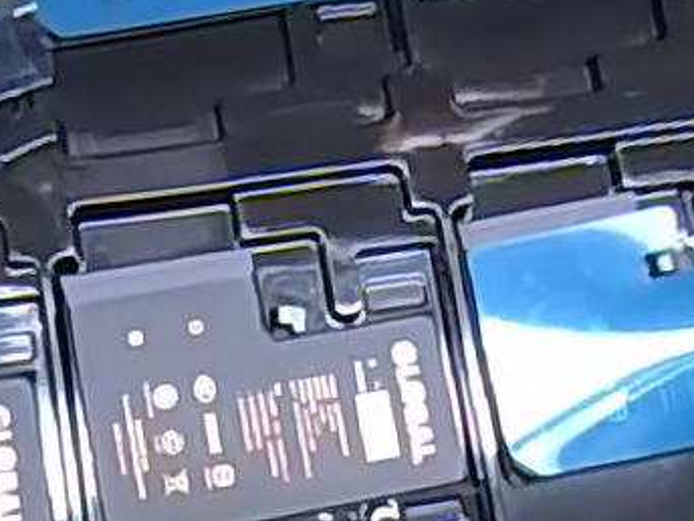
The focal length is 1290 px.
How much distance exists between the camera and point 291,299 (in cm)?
32.2

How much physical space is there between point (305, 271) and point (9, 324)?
0.245ft

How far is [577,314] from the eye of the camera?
333 mm

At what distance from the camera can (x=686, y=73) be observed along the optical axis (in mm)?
349

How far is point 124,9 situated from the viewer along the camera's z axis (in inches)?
12.97

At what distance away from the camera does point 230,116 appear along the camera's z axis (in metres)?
0.331

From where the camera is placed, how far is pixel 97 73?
1.074 ft

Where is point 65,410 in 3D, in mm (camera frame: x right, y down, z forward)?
(-68, 36, 308)

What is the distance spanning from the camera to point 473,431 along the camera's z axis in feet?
1.058

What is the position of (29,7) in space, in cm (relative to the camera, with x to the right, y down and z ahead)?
(-8.0, -6.4, 32.4)

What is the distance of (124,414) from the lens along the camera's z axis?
12.17 inches

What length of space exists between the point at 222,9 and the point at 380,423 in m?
0.113

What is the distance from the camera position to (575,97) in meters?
0.345

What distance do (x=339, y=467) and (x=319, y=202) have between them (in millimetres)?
66

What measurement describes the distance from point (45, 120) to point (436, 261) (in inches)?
4.10

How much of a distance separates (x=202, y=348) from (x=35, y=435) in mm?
46

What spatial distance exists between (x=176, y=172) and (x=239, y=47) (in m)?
0.038

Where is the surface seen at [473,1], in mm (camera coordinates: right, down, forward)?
(33, -68, 347)
